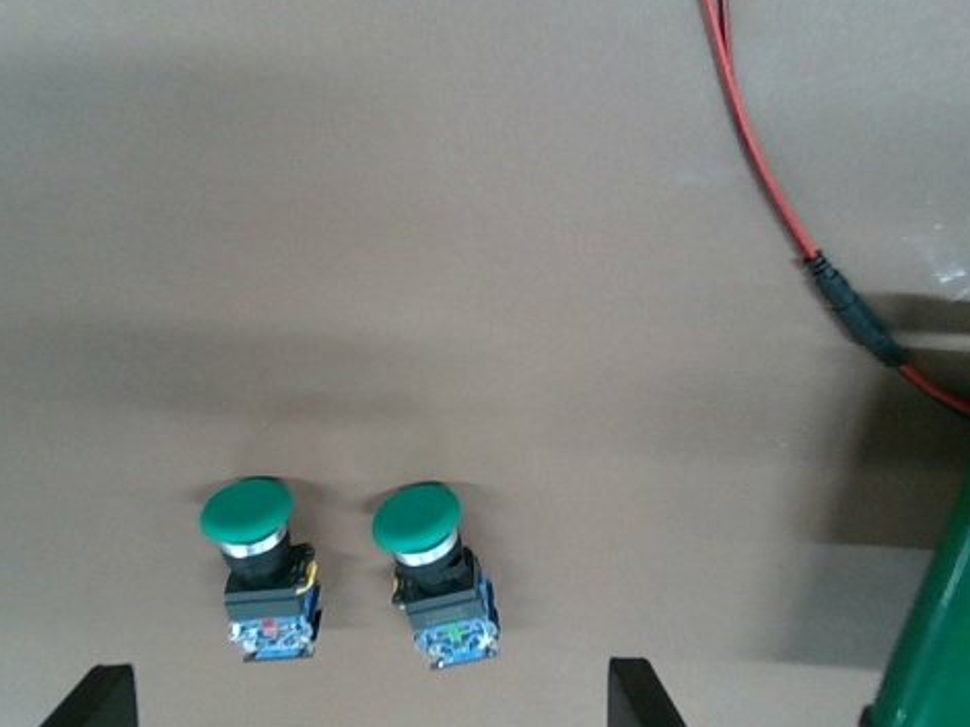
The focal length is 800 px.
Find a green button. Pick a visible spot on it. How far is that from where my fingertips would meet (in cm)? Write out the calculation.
Where the fingertips would meet: at (376, 679), depth ≈ 16.4 cm
Green button: at (248, 507), depth ≈ 33.0 cm
Ahead = object depth - fingertip depth = 33.0 - 16.4 = 16.6 cm
Right of the fingertips ≈ -6.4 cm
Down from the fingertips ≈ -0.8 cm
Total distance = √(ahead² + right² + down²) = √(16.6² + (-6.4)² + (-0.8)²) = 17.8 cm
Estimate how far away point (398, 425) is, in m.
0.335
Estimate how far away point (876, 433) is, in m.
0.331
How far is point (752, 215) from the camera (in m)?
0.294
